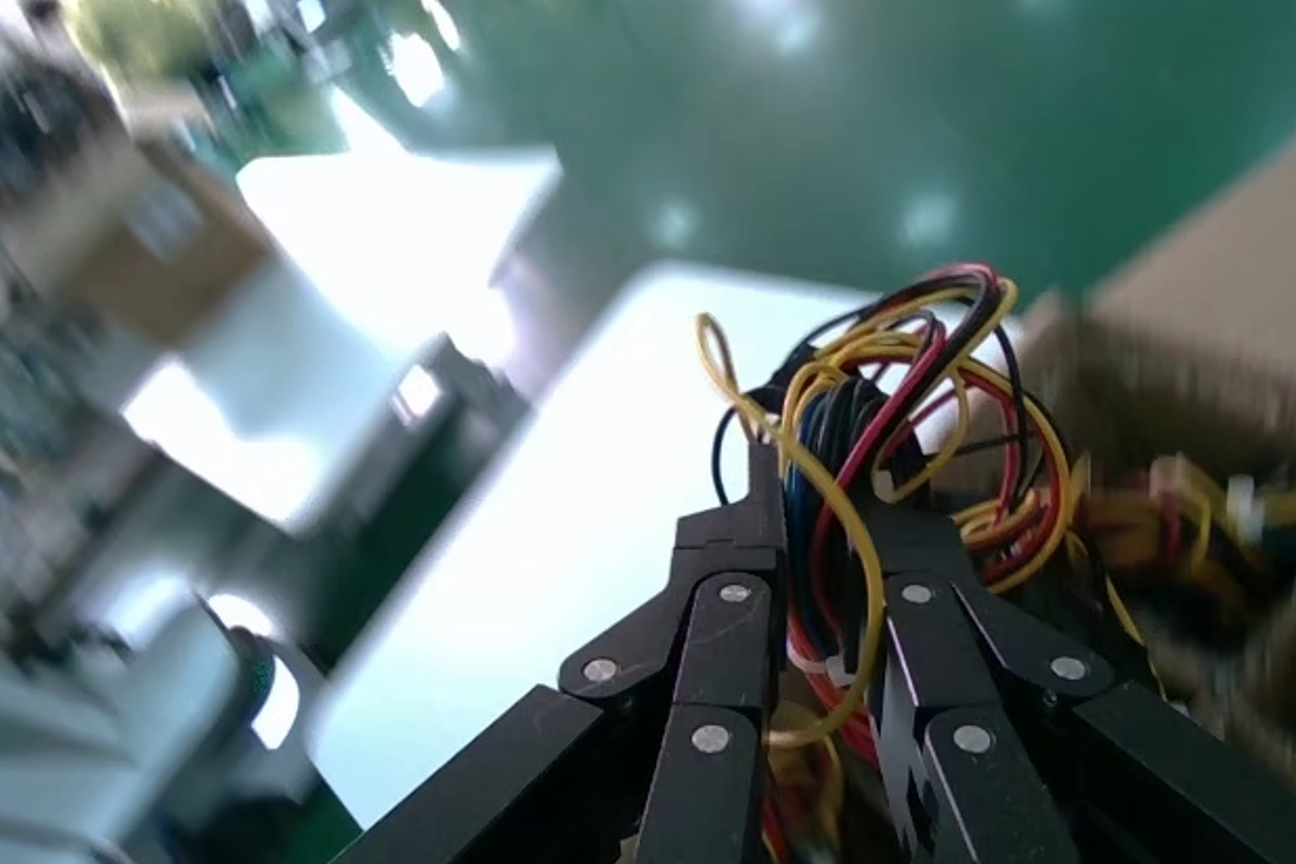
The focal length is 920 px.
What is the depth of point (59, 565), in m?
2.381
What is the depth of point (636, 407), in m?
0.899
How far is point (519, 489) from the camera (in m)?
0.923
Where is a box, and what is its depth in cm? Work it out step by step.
Pixel: (135, 240)
Edges: (67, 300), (213, 177)
Size in the image = √((213 − 67)² + (300 − 177)²) = 191 px
Actual size ≈ 36.2 cm
Depth = focal length × actual size / size in the image = 920 × 36.2 / 191 = 174.4 cm
